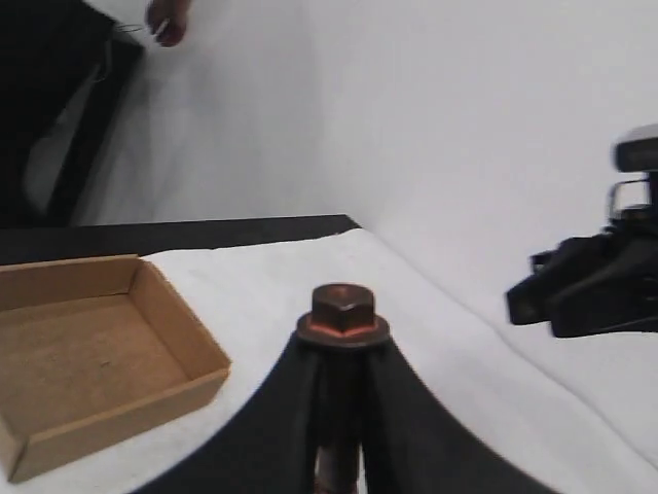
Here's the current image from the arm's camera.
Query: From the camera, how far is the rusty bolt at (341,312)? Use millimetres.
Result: The camera is 105 millimetres from the rusty bolt at (341,312).
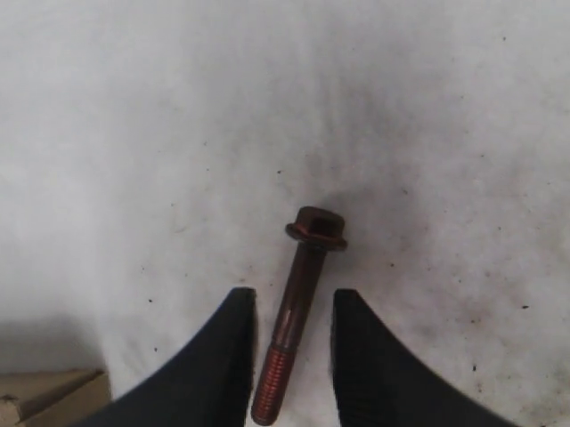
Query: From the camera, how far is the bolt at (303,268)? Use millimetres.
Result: The camera is 139 millimetres from the bolt at (303,268).
